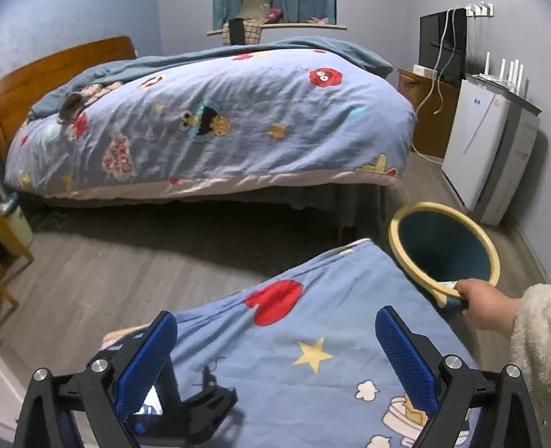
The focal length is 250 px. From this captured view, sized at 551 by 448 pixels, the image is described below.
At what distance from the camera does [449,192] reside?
0.998 meters

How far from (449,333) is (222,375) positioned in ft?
1.130

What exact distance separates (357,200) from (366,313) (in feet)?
1.130

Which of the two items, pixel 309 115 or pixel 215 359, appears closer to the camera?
pixel 215 359

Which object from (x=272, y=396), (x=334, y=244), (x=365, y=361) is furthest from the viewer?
(x=334, y=244)

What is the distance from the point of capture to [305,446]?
0.662 ft

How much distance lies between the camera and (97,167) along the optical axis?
0.687 m

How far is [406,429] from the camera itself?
197 millimetres

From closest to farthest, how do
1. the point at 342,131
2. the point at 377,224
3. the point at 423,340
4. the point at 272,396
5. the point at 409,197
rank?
the point at 423,340
the point at 272,396
the point at 342,131
the point at 377,224
the point at 409,197

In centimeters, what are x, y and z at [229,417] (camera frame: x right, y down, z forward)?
(-5.9, 23.7, 23.3)

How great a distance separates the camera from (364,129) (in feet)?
1.419

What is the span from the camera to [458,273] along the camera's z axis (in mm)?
482

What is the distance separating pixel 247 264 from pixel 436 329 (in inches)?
21.40

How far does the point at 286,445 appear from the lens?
204mm

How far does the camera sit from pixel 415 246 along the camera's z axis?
0.540m

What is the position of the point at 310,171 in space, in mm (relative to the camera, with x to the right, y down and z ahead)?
(71, -108, 498)

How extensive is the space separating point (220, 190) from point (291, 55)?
1.366ft

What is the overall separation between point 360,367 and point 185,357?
0.791 ft

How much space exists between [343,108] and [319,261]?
0.312 metres

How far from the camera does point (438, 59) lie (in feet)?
3.030

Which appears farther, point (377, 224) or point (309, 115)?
point (377, 224)

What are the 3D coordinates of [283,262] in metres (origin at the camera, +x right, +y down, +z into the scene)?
(0.024, 0.113, 0.725)

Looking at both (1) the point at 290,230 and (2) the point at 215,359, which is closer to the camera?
(2) the point at 215,359
